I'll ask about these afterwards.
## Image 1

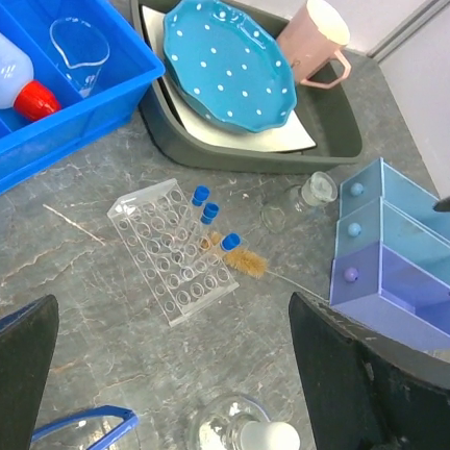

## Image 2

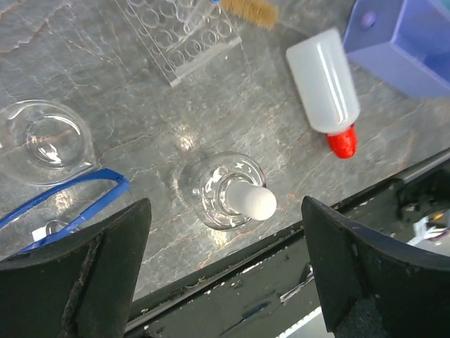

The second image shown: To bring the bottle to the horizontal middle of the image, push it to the left.
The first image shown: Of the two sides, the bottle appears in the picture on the right.
